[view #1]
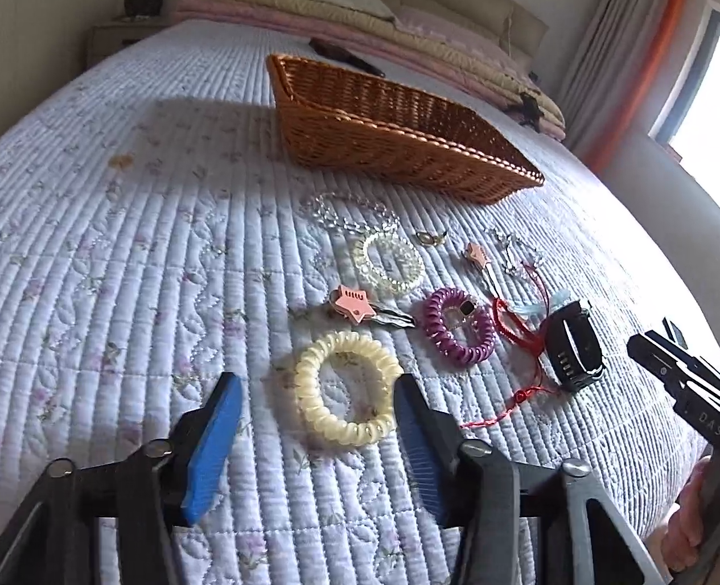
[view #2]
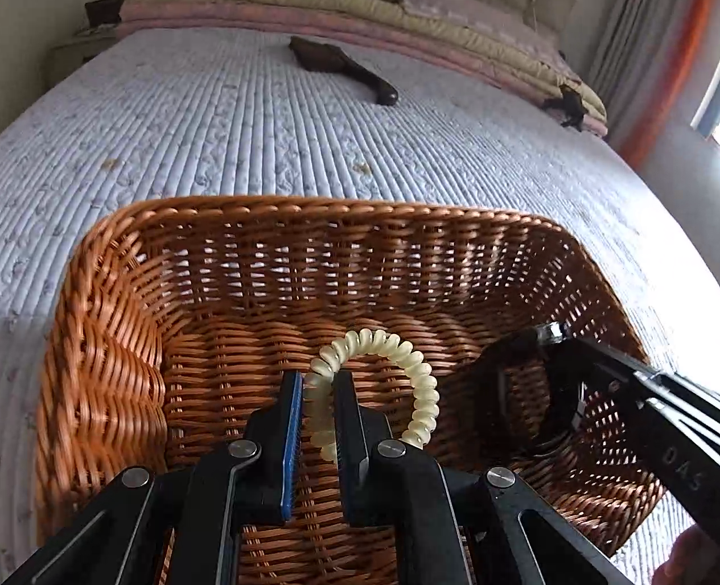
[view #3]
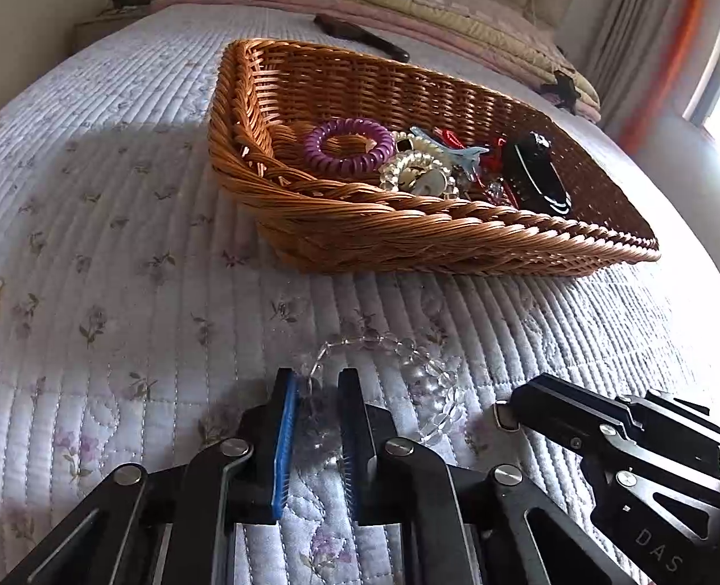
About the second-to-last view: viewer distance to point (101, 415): 86mm
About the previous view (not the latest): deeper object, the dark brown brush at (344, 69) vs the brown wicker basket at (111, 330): The dark brown brush
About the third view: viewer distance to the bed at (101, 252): 125mm
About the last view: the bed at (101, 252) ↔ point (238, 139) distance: 89mm
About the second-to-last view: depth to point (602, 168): 739mm
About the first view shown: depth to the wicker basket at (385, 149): 265mm
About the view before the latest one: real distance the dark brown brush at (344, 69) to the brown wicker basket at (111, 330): 573mm
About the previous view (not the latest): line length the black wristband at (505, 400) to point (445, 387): 33mm
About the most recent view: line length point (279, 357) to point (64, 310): 91mm
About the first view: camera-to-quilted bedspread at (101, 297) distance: 137mm
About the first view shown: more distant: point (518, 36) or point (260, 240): Point (518, 36)
